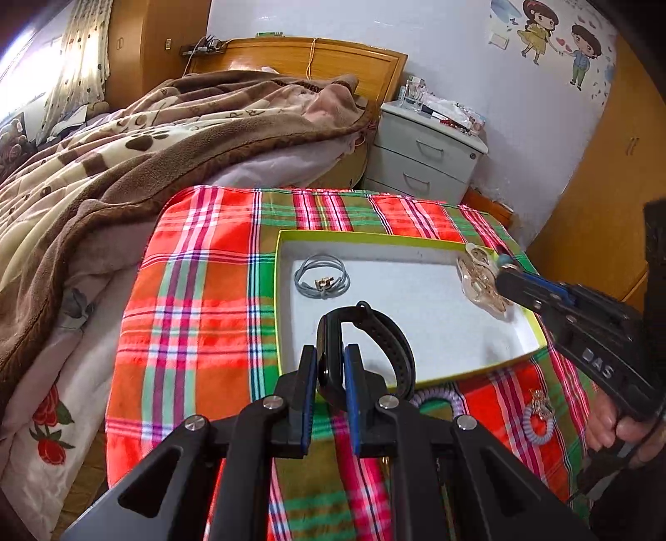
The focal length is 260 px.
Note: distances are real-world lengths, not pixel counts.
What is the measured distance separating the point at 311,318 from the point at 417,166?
82.2cm

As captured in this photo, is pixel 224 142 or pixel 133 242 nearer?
pixel 133 242

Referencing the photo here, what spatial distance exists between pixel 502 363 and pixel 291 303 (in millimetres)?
200

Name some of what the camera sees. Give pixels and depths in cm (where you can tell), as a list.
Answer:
- black wristband watch (385, 333): 14.0 cm
- grey cord bracelet (321, 281)

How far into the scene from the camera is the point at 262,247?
0.842ft

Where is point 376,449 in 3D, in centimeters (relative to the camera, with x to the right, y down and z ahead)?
(1.4, 4.8, 6.3)

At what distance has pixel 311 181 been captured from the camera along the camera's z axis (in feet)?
2.046

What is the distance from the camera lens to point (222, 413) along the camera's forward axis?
0.483ft

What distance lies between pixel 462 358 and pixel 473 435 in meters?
0.175

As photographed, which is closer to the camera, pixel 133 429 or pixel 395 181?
pixel 133 429

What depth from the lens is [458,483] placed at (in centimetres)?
4.8

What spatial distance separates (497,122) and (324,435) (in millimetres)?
1429

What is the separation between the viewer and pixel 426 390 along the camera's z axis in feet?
0.582

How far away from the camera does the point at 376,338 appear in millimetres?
147

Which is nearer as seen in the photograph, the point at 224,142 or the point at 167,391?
the point at 167,391

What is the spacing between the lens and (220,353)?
0.578ft

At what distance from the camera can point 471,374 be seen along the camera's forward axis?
186 mm

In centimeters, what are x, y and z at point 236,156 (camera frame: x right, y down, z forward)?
(-17.2, -24.1, 40.9)
